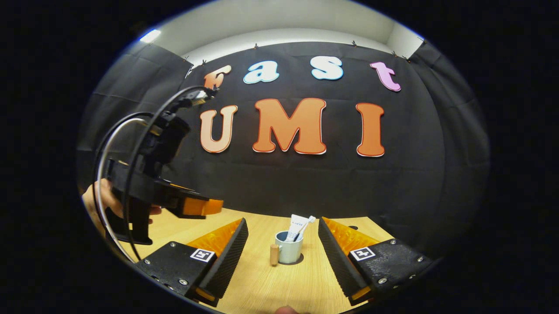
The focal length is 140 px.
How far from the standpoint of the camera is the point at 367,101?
0.53 metres

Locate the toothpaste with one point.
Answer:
(296, 227)

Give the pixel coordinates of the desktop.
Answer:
(279, 283)

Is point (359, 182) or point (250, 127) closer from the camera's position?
point (359, 182)

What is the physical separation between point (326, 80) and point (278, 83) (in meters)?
0.25

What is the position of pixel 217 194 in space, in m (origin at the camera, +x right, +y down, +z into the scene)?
(-0.387, 0.231, 0.754)

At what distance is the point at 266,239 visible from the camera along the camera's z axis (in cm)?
46.0

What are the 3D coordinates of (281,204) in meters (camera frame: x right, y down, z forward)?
(0.000, 0.249, 0.674)

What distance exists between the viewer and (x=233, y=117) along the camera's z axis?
2.269ft

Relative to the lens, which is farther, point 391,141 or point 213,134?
point 213,134

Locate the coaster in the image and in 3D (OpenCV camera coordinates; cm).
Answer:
[301, 257], at (6.5, 34.6, 33.3)

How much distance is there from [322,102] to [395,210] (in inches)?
30.39

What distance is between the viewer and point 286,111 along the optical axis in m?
0.62

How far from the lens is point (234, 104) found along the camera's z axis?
68.7 centimetres

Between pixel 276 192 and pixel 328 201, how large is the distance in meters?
0.26

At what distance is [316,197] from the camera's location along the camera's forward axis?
24.94 inches

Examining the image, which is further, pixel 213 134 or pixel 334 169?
pixel 213 134

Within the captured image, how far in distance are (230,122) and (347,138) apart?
60.2cm

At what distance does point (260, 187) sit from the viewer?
0.69 m

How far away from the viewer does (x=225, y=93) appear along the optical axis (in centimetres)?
70.1
